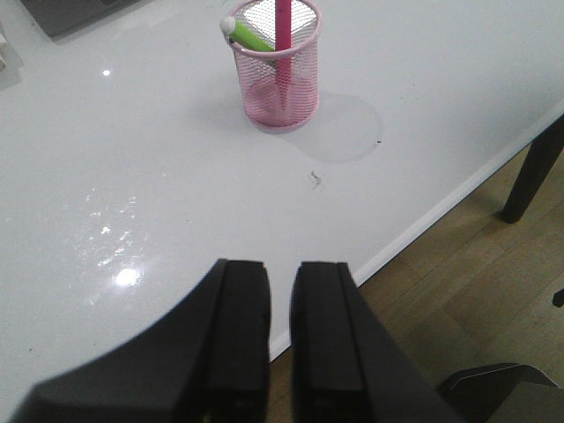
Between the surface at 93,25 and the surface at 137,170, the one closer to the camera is the surface at 137,170.
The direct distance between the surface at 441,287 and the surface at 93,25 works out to 94.2 centimeters.
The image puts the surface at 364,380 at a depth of 7.2 centimeters.
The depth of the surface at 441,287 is 108.6 centimeters.
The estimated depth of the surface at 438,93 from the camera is 45.5 centimeters.
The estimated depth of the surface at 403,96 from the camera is 45.7 centimeters.
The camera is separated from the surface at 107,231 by 39.6 centimeters.
